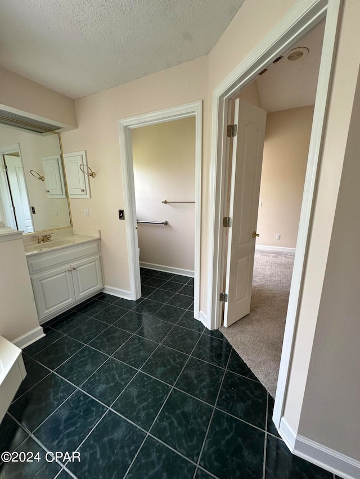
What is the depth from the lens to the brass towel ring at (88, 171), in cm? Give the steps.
Opposite edges: (79, 164), (95, 177)
Physical size across the line of sight ≈ 25.1 cm
Size in the image = √((95 - 79)² + (177 - 164)²) = 21 px
Focal length ≈ 200 px
Distance from the camera = focal length × physical size / size in the image = 200 × 25.1 / 21 = 239.0 cm
